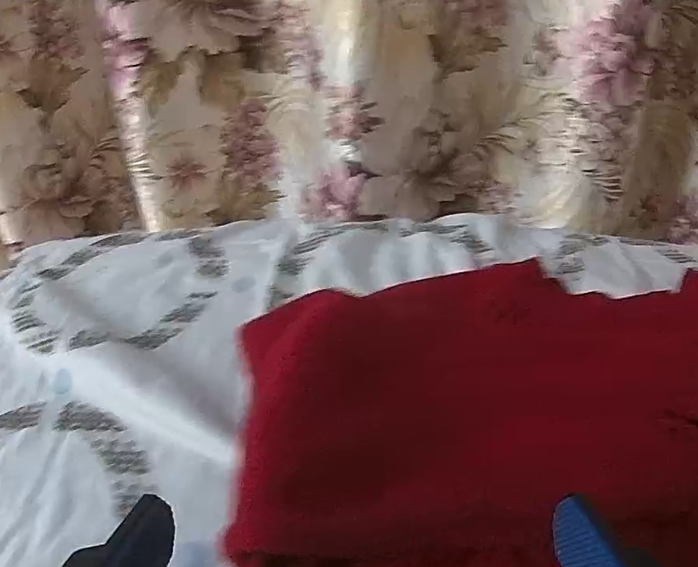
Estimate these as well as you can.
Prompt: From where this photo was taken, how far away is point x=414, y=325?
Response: 24.2 centimeters

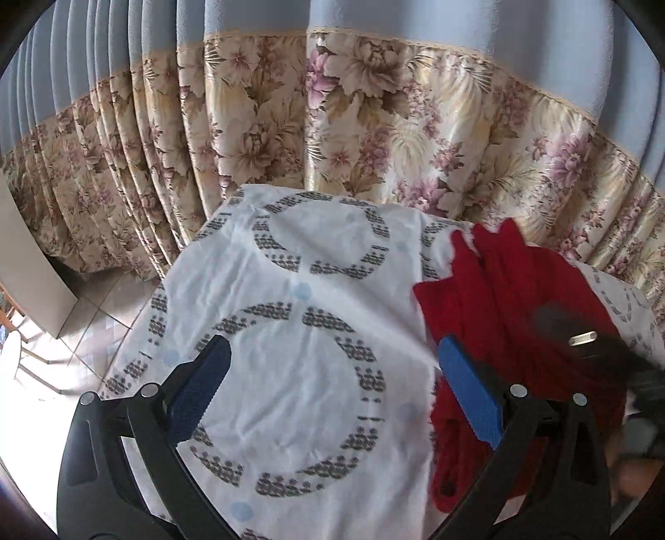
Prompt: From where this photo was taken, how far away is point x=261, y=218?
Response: 30.0 centimeters

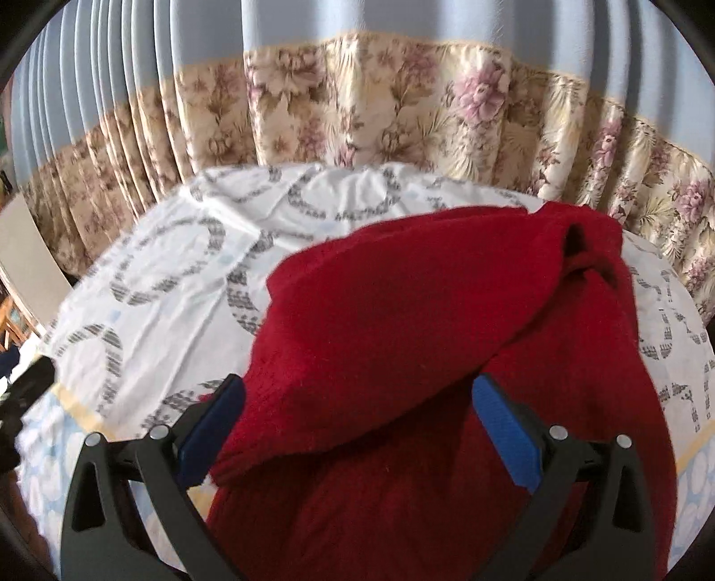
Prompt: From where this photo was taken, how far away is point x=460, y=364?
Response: 14.7 centimeters

